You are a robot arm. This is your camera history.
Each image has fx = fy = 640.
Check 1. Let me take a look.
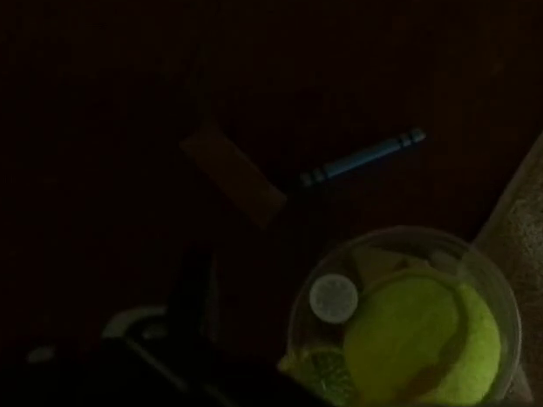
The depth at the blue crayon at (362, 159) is 35.6 centimeters.
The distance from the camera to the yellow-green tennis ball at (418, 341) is 24.4 centimeters.
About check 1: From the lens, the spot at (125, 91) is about 35.1 centimeters away.
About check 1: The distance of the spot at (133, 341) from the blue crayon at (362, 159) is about 25.8 centimeters.
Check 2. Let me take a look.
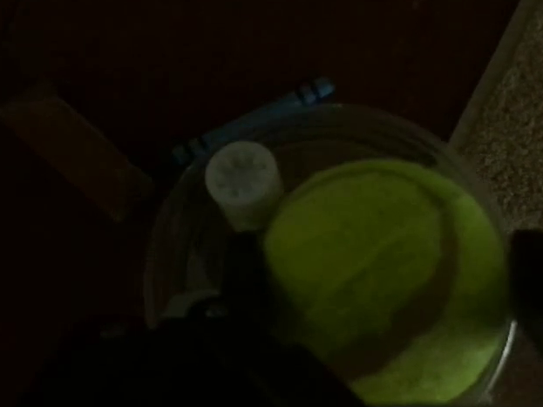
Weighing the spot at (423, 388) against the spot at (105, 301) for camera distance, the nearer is the spot at (423, 388).
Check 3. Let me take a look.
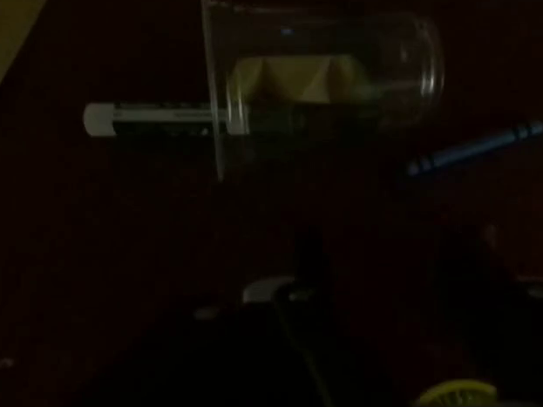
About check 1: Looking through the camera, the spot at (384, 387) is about 24.9 centimeters away.
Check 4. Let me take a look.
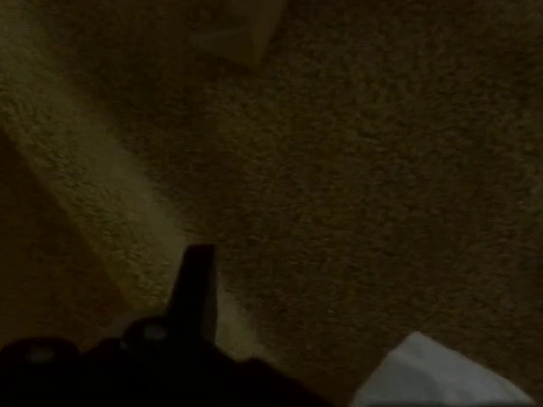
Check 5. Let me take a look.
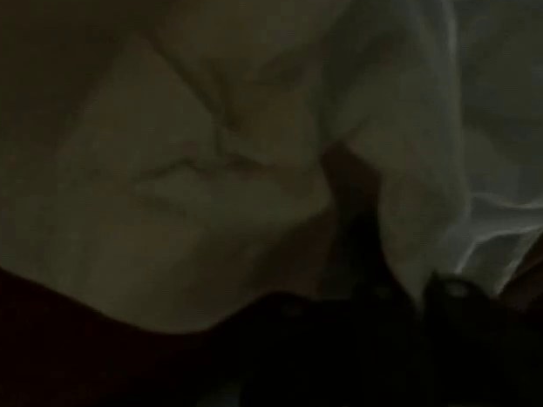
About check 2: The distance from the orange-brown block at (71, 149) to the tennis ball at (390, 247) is 14.8 centimeters.
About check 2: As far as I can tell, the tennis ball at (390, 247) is 14.5 centimeters from the camera.
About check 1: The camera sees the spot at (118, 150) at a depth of 35.5 centimeters.
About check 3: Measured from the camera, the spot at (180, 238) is 35.7 centimeters away.
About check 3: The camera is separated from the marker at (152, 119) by 34.1 centimeters.
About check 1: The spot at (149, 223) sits 36.2 centimeters from the camera.
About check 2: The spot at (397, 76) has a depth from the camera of 27.5 centimeters.
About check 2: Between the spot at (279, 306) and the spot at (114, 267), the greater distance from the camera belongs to the spot at (114, 267).
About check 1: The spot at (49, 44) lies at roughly 34.6 centimeters from the camera.
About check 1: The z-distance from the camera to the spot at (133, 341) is 11.3 centimeters.
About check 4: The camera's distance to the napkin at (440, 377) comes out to 21.7 centimeters.
